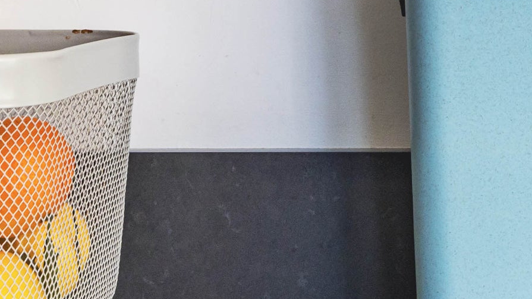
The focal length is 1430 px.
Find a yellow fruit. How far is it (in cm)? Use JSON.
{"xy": [59, 249], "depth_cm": 83.6}
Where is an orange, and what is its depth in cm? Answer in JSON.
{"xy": [13, 175], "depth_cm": 79.8}
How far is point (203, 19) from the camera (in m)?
0.952
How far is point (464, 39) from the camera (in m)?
0.825
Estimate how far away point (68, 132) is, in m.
0.826
